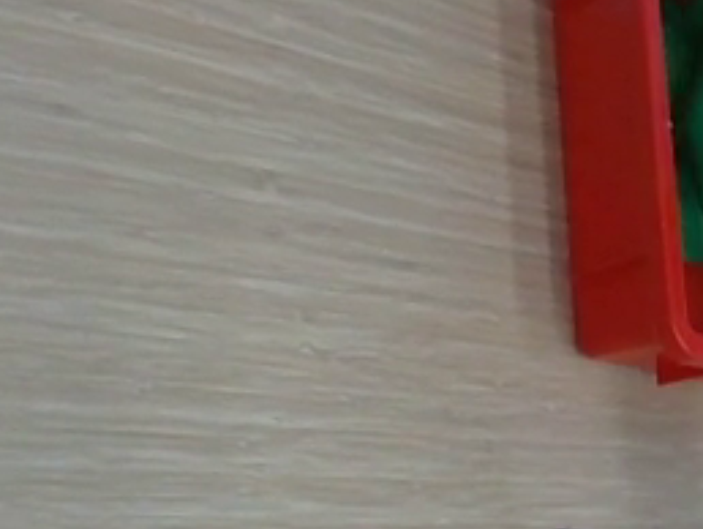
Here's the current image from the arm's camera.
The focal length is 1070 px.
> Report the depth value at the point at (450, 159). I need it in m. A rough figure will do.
0.60 m.
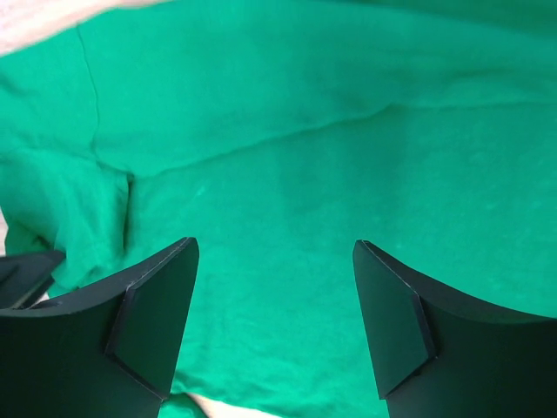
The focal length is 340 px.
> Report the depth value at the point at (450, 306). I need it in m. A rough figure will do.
0.08 m.
